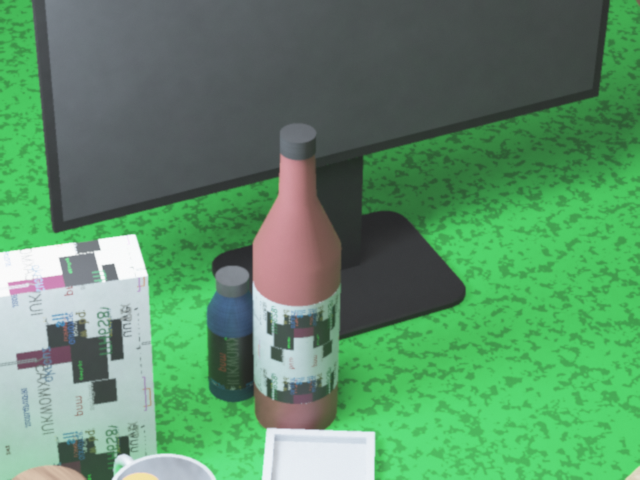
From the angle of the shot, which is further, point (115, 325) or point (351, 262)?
point (351, 262)

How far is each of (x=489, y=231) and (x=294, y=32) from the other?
1.255 feet

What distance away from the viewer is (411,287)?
1816 mm

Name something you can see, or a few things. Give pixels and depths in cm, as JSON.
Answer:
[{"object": "bottle", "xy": [231, 336], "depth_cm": 164.2}]

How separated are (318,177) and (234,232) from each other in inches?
7.05

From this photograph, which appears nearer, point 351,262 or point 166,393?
point 166,393

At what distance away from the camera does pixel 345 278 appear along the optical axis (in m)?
1.826

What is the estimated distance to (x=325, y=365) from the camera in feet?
5.294

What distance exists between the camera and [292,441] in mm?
1641

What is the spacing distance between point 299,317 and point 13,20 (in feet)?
2.783

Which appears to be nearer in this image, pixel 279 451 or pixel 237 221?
pixel 279 451

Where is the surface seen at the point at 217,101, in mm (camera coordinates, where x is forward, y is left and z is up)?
(1642, 92, 124)

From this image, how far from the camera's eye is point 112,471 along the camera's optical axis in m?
1.594

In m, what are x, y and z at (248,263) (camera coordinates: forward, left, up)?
(1.844, 0.072, -0.024)

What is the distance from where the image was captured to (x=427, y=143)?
80.58 inches

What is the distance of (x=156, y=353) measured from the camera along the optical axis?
174.3cm

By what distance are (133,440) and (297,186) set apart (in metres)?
0.267

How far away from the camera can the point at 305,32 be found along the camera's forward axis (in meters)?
1.643
